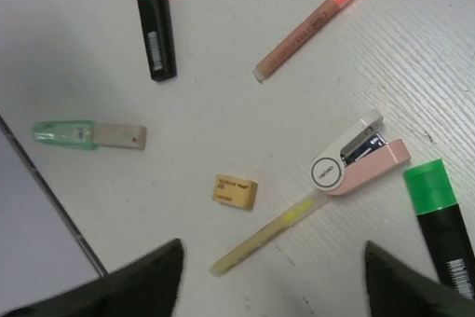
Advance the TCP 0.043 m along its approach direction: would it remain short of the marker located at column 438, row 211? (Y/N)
Y
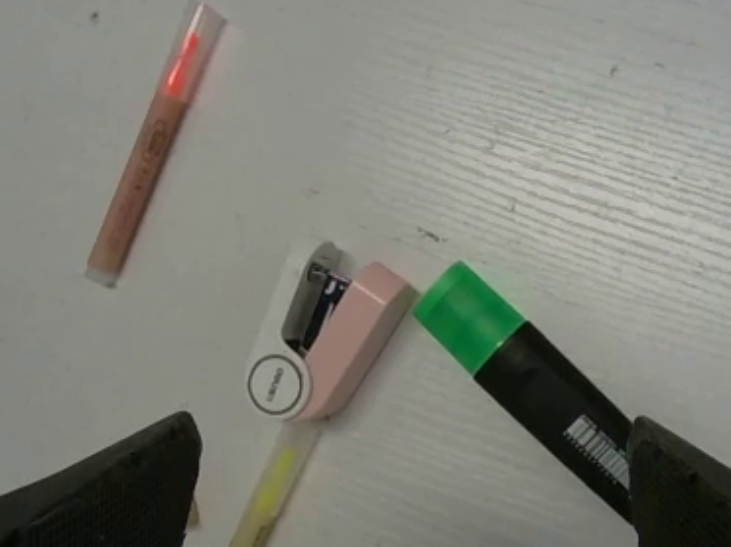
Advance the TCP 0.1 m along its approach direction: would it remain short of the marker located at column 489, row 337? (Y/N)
N
